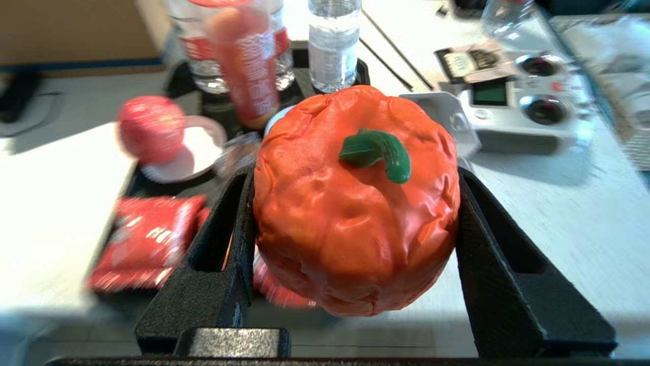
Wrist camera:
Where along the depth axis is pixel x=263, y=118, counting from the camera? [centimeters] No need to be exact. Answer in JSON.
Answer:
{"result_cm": 45}
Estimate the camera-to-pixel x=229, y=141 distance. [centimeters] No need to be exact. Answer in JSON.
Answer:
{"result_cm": 43}
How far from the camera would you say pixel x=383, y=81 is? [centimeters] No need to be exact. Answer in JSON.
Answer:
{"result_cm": 54}
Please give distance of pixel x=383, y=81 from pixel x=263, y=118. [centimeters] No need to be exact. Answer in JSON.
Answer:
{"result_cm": 22}
